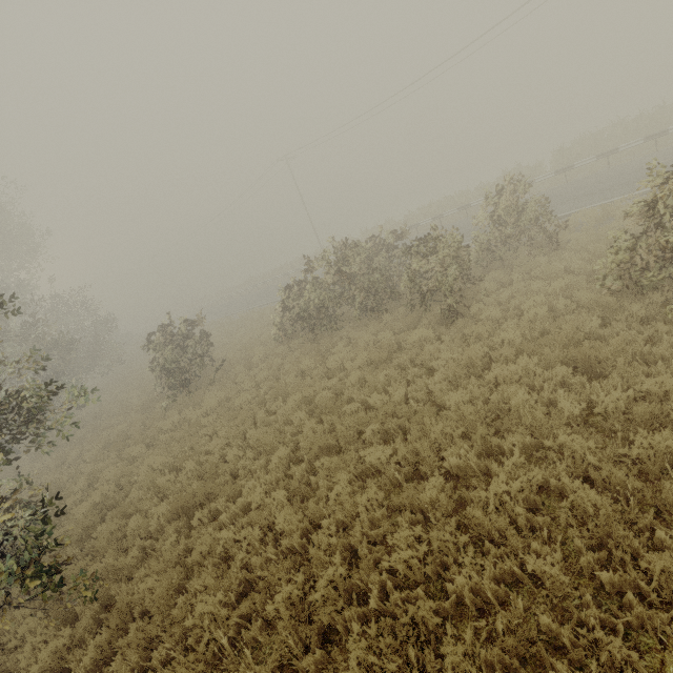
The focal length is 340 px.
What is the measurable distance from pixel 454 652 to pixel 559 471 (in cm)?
281

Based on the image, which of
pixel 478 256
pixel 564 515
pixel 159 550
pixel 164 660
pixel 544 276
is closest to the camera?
pixel 564 515

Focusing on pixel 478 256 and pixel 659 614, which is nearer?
pixel 659 614

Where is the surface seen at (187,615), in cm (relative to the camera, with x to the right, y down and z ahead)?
(-235, 441, 531)

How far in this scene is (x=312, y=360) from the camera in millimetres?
12273

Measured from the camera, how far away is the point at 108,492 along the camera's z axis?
1014 centimetres

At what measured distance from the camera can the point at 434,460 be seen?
603 centimetres

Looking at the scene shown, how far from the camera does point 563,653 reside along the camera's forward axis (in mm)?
3416

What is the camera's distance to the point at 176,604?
5867 millimetres

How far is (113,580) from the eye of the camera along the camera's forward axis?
6930 mm

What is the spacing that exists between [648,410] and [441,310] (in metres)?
6.47

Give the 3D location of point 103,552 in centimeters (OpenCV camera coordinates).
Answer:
(-530, 491, 765)

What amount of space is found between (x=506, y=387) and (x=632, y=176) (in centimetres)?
1541

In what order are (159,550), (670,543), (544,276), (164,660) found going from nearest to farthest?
(670,543), (164,660), (159,550), (544,276)

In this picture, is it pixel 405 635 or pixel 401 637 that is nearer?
pixel 401 637

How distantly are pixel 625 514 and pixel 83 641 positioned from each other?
8.75m

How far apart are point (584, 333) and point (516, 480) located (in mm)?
4028

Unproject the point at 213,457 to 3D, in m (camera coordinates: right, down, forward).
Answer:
(-3.39, 3.36, 9.31)

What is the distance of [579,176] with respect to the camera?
68.5 ft

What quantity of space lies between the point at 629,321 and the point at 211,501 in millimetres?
9865

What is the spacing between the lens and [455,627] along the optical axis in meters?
3.98

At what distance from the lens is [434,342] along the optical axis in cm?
984
